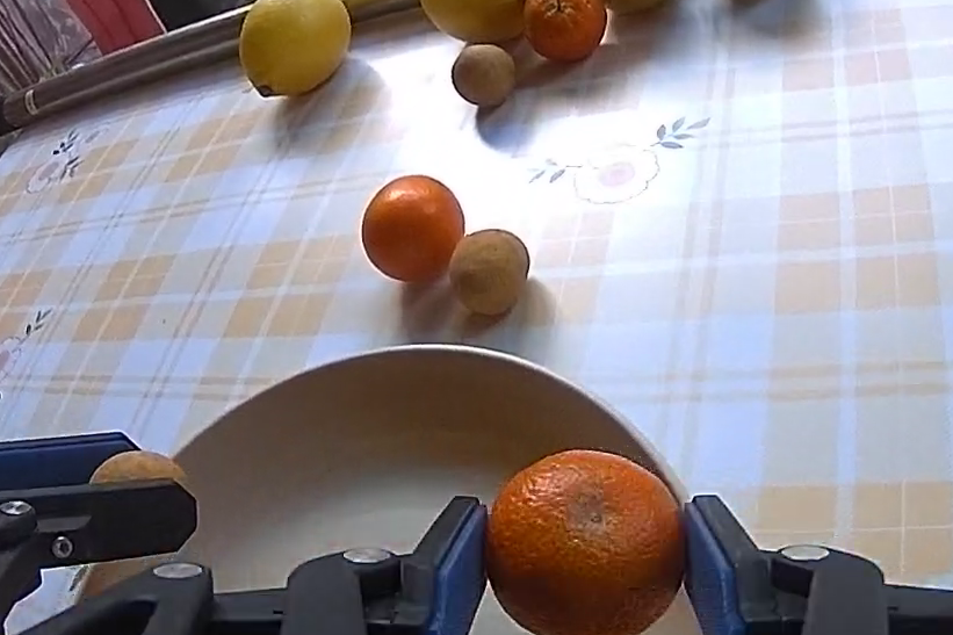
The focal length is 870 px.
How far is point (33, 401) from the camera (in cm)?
33.9
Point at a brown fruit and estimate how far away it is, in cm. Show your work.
Position in the image: (491, 262)
Edge pixels: (469, 311), (506, 231)
Size in pixels = √((506 − 469)² + (311 − 231)²) = 88 px
True size ≈ 2.8 cm
Distance = focal length × true size ÷ size in pixels = 870 × 2.8 ÷ 88 = 27.7 cm
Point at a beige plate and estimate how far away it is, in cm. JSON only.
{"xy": [355, 451], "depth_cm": 25.0}
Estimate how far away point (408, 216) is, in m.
0.283
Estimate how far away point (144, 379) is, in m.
0.321
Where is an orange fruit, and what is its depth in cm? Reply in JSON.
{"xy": [582, 529], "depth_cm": 12.6}
